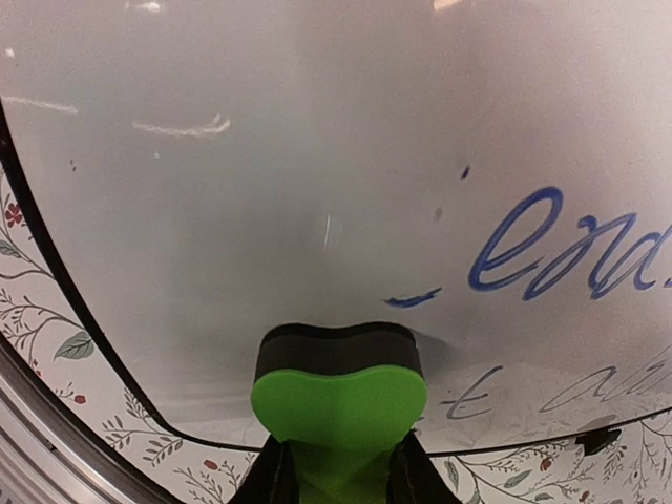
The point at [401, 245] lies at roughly 2.7 inches from the camera.
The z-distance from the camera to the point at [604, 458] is 8.2 inches.
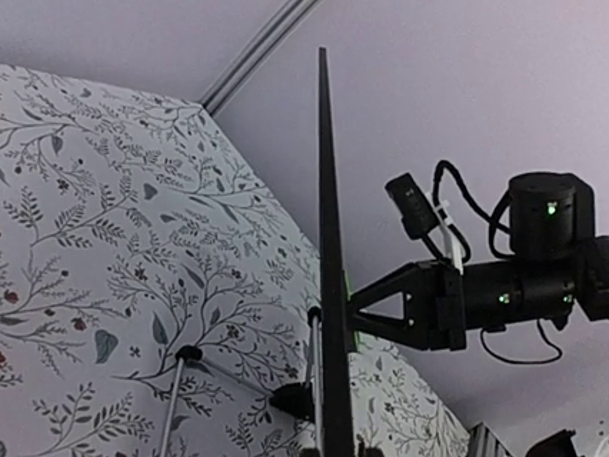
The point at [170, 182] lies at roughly 22.5 inches from the camera.
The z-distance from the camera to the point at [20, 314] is 11.7 inches.
